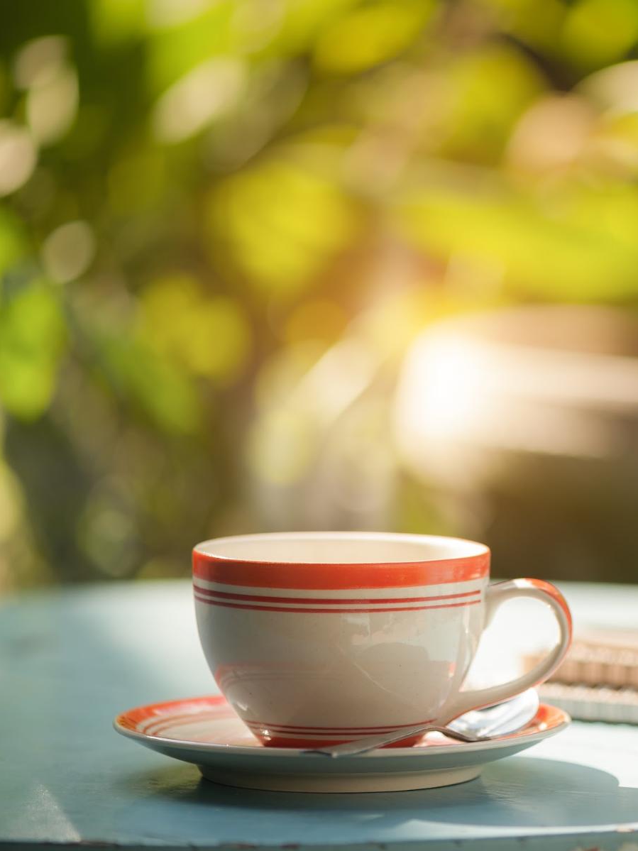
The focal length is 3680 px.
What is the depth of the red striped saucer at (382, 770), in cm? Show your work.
Edges: (114, 718), (564, 730)
True size parallel to the image plane ≈ 13.9 cm
Apparent size = √((564 − 114)² + (730 − 718)²) = 450 px
Depth = focal length × true size / apparent size = 3680 × 13.9 / 450 = 113.7 cm
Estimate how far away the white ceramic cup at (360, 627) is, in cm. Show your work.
Edges: (200, 643), (572, 631)
True size parallel to the image plane ≈ 11.5 cm
Apparent size = √((572 − 200)² + (643 − 631)²) = 372 px
Depth = focal length × true size / apparent size = 3680 × 11.5 / 372 = 113.8 cm
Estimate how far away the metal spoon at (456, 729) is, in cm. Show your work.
Edges: (306, 755), (537, 692)
True size parallel to the image plane ≈ 7.7 cm
Apparent size = √((537 − 306)² + (755 − 692)²) = 239 px
Depth = focal length × true size / apparent size = 3680 × 7.7 / 239 = 118.6 cm
